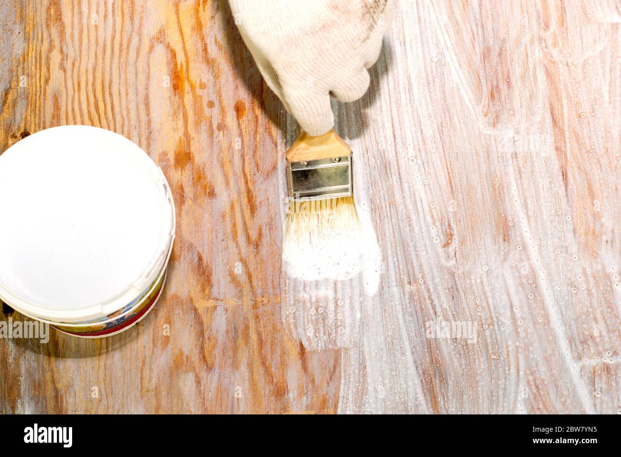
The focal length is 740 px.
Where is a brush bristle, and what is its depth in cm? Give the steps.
Location: (322, 239)
Edges: (305, 279), (340, 197)
Span in the image = sqrt((340 - 305)**2 + (279 - 197)**2) = 89 px
Physical span ~ 7.0 cm
Depth = focal length * physical span / span in the image = 740 * 7.0 / 89 = 58.2 cm
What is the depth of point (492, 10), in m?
0.587
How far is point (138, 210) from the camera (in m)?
0.507
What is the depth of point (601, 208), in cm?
58.3
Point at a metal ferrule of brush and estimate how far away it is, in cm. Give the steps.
Location: (320, 178)
Edges: (287, 182), (351, 175)
Span in the image = sqrt((351 - 287)**2 + (182 - 175)**2) = 64 px
Physical span ~ 4.9 cm
Depth = focal length * physical span / span in the image = 740 * 4.9 / 64 = 56.7 cm
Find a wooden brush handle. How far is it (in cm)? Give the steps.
Location: (317, 147)
Edges: (287, 151), (347, 144)
Span in the image = sqrt((347 - 287)**2 + (151 - 144)**2) = 60 px
Physical span ~ 4.6 cm
Depth = focal length * physical span / span in the image = 740 * 4.6 / 60 = 56.7 cm
